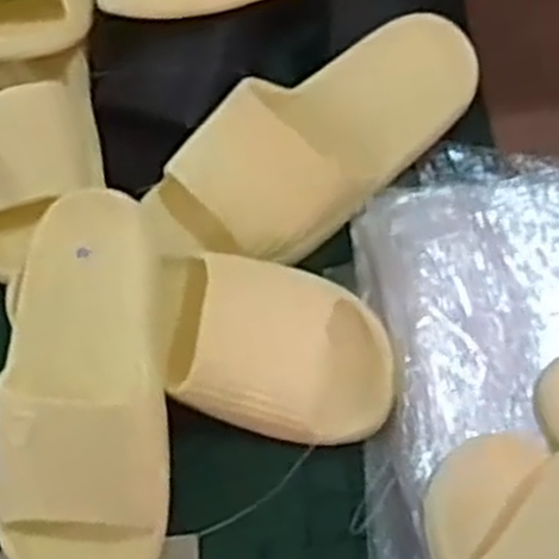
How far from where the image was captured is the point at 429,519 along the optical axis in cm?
51.6

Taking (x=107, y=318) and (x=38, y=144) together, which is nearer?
(x=107, y=318)

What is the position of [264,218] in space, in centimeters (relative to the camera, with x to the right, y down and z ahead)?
(-1.0, -4.0, 63.1)

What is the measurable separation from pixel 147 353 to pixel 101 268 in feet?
0.213

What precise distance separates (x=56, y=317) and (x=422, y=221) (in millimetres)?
234

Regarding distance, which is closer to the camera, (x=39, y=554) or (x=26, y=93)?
(x=39, y=554)

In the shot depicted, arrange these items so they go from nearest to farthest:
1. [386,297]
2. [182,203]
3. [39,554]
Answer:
[39,554] < [386,297] < [182,203]

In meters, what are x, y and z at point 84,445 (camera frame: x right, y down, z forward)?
(-0.111, 0.095, 0.535)

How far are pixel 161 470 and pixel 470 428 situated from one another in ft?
0.614

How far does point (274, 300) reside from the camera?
1.915 feet

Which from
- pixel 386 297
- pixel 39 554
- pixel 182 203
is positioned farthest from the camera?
pixel 182 203

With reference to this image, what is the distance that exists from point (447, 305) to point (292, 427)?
122 millimetres

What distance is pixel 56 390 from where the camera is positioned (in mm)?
552

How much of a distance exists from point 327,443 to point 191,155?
21.8cm

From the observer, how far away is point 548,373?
566 millimetres

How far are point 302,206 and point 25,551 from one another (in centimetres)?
27.6

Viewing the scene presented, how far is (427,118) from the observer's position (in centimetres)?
64.3

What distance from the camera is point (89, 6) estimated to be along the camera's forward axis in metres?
0.710

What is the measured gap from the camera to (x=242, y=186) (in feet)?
2.071

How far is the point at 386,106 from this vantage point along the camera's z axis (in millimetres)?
640

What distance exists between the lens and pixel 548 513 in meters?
0.492

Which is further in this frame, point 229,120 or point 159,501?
point 229,120

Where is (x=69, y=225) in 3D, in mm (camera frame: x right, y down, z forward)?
(-130, -32, 603)
